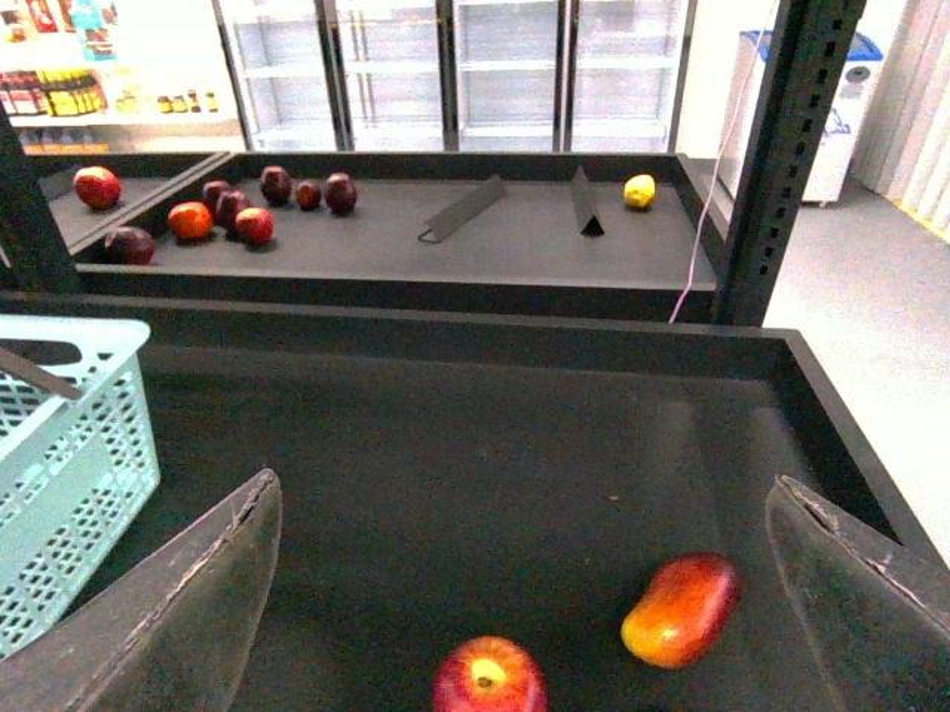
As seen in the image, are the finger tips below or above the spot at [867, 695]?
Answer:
above
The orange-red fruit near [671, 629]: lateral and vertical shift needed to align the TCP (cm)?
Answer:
14 right, 33 down
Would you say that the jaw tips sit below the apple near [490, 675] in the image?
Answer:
no
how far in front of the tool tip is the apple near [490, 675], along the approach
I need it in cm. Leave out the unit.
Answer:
17
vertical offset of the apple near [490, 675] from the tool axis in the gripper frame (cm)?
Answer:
33 down
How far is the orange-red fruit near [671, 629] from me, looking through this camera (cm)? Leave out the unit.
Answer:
45
